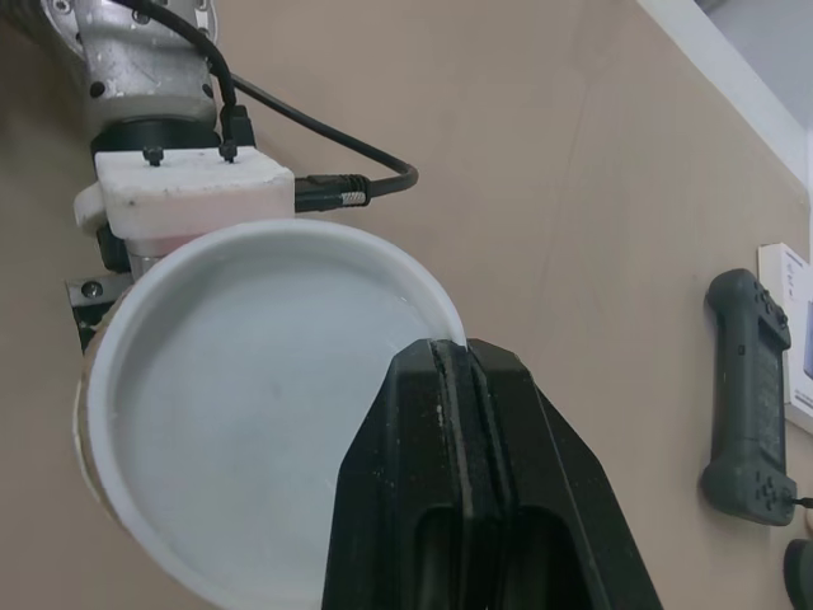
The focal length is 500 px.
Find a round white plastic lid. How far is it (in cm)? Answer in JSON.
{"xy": [244, 359], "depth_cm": 9.7}
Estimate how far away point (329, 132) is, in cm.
23.9
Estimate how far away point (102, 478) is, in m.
0.076
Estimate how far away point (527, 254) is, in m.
0.341
